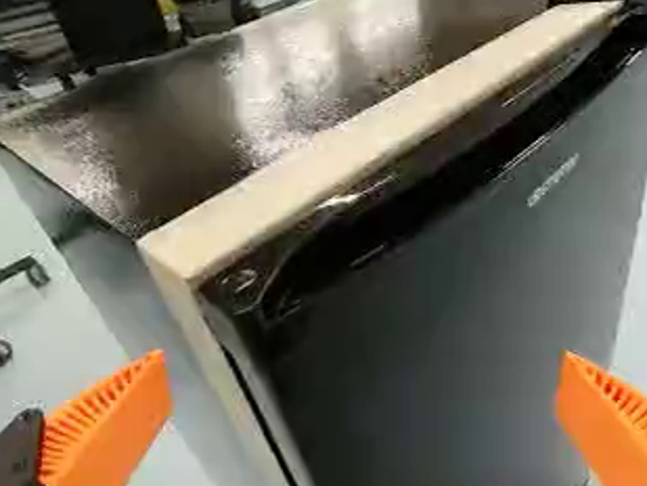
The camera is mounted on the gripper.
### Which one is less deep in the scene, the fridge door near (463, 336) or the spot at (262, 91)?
the fridge door near (463, 336)

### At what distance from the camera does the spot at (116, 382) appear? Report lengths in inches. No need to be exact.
6 in

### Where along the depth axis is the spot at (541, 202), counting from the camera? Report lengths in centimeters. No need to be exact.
32 cm

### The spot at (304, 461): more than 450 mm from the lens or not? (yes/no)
no

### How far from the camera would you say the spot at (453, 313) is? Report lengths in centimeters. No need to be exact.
29 cm

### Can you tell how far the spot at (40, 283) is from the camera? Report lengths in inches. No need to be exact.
67 in

